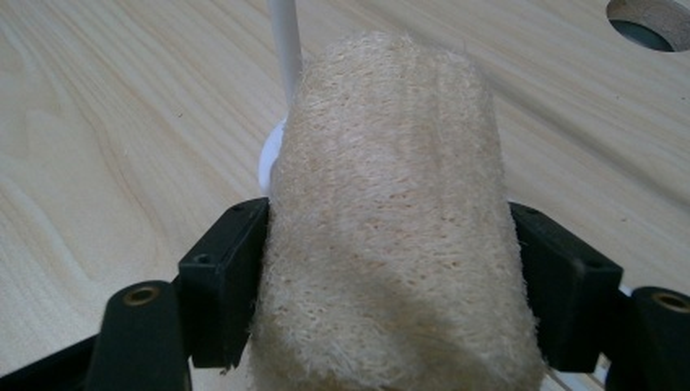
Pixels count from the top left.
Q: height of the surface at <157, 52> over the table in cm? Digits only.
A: 0.0
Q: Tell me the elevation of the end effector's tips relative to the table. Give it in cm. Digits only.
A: 2.8
